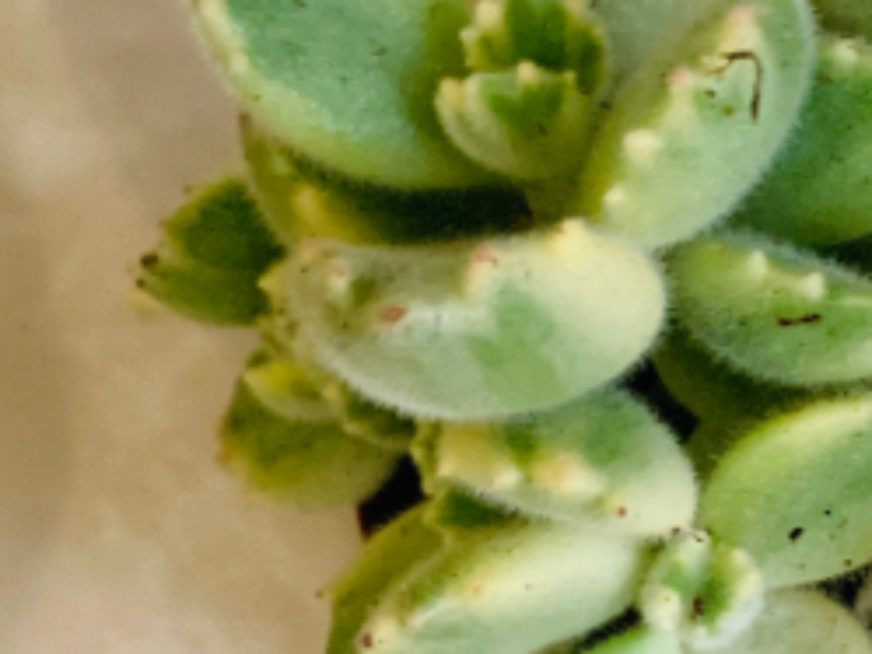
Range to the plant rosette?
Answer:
Close to 0.230 meters.
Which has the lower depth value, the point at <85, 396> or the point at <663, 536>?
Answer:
The point at <663, 536> is nearer.
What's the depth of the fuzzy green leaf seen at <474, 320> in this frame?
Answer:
About 0.222 meters.
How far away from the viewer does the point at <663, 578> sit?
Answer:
Its depth is about 0.243 meters.
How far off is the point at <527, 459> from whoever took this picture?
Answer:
Roughly 0.233 meters from the viewpoint.
